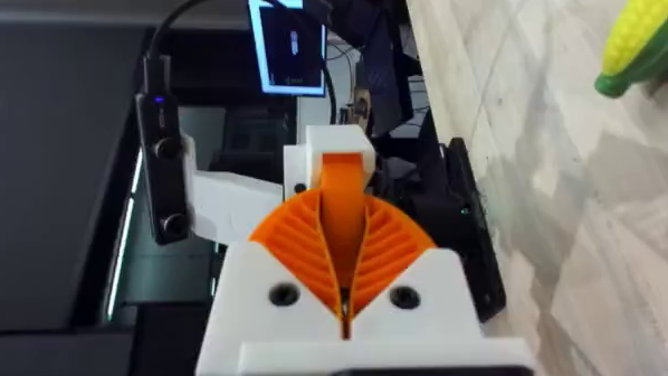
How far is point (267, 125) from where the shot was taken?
3.401 metres

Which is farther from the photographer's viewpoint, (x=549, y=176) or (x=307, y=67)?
(x=307, y=67)

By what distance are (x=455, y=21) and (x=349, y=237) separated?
1.433ft

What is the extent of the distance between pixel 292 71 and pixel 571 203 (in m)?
1.874

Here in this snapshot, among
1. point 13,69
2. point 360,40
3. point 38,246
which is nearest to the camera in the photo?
point 360,40

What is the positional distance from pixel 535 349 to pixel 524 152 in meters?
0.159

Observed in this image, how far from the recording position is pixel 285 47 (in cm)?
190.8

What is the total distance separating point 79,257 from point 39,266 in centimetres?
20.9

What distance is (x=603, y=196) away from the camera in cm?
25.2

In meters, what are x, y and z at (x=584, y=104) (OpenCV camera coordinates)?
(0.165, -0.055, 0.269)

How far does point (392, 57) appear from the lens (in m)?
0.868

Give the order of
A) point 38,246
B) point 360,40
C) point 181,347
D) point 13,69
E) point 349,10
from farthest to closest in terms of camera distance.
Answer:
point 13,69 → point 38,246 → point 181,347 → point 360,40 → point 349,10

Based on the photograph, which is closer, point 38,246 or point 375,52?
point 375,52

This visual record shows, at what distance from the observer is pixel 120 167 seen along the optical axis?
2884 millimetres

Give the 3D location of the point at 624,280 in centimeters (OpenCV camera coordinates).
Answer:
(16.7, 5.3, 23.5)

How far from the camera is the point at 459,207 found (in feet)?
1.394

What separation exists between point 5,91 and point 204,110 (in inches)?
53.14

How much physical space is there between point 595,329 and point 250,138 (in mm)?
3269

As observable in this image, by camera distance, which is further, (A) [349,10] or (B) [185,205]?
(A) [349,10]

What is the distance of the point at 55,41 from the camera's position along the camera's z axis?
10.170 feet

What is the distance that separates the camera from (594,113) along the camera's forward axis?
0.260 meters

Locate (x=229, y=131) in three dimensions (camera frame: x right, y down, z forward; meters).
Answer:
(-0.863, -0.467, 3.368)

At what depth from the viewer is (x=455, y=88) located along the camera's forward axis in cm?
50.2
